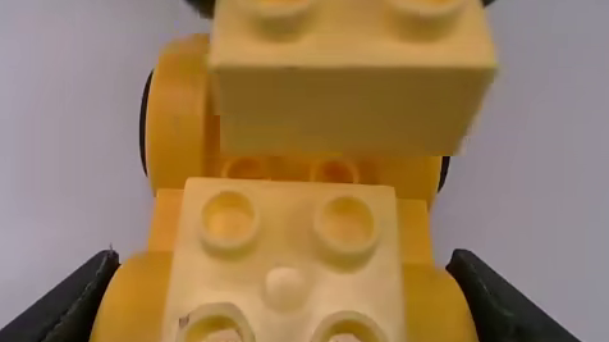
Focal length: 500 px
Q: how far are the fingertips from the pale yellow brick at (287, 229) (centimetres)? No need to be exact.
3
